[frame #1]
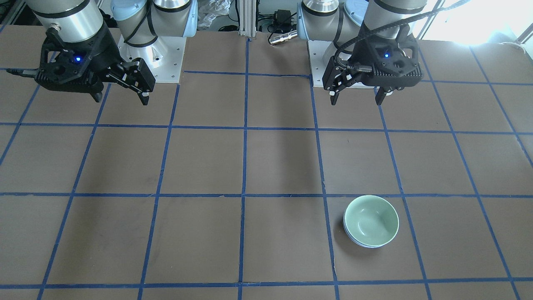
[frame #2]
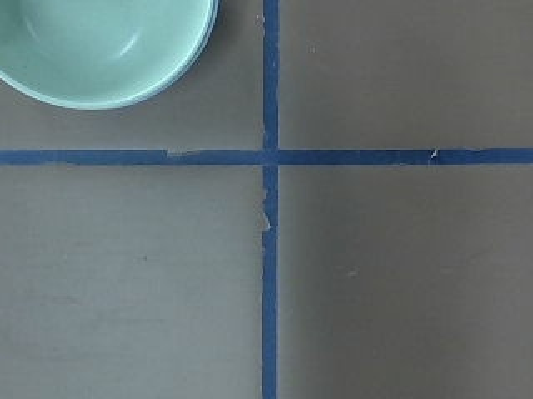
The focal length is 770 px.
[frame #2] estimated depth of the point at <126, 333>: 49.6 centimetres
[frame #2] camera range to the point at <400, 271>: 48.8 centimetres
